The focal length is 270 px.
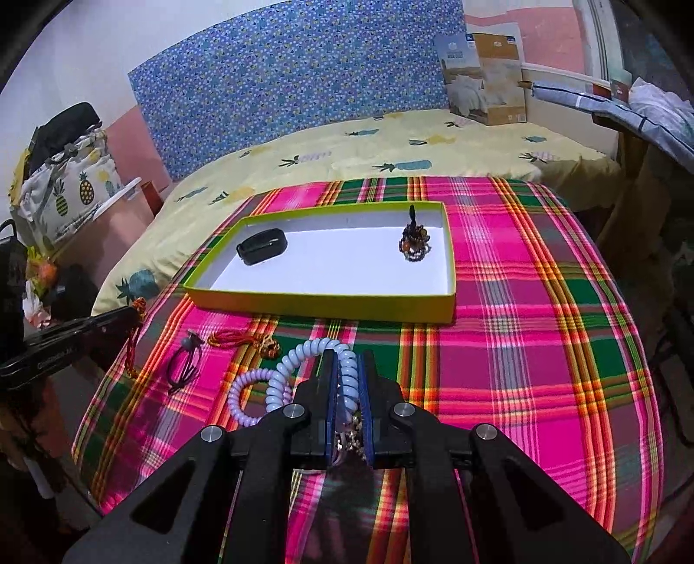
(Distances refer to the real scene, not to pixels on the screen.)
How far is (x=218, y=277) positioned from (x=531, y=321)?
0.350 metres

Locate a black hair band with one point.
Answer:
[184, 362]

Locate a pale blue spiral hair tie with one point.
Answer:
[300, 356]

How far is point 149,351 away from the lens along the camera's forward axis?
0.246 m

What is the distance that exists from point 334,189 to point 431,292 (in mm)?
286

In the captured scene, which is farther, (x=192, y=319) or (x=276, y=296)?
(x=192, y=319)

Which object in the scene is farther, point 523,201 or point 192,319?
point 523,201

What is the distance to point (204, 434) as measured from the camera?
65 millimetres

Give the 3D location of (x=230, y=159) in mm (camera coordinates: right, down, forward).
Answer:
(-602, -692, 1181)

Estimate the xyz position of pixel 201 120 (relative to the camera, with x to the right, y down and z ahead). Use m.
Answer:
(-0.785, -0.934, 1.085)

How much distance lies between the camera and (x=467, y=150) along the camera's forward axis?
2.347 feet

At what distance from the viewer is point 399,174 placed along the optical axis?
0.626m

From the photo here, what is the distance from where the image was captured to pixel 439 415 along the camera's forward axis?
0.154 m

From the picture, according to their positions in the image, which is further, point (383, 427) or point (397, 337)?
point (397, 337)

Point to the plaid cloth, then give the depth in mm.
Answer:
(542,326), 179 mm

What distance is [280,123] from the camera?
1212 millimetres

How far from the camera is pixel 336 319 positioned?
0.233 m

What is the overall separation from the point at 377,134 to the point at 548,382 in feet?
3.729

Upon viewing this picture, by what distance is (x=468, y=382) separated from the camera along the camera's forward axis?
0.166m

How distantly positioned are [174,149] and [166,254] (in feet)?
3.456
